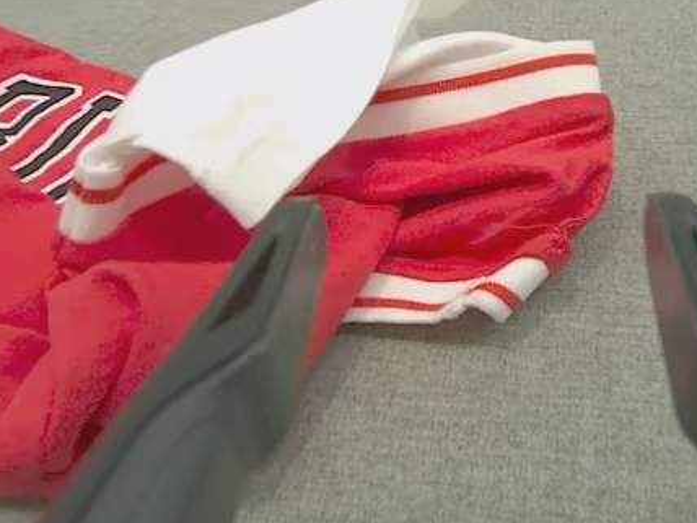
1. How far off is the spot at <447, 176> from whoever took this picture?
21.3 centimetres.
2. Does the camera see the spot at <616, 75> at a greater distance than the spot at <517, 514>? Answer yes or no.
Yes.
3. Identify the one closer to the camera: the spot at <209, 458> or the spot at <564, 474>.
The spot at <209, 458>.
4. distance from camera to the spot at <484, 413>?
19.0 centimetres.
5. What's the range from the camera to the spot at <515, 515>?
17.2 centimetres.
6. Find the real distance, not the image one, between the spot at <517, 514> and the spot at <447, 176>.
8.5 centimetres.
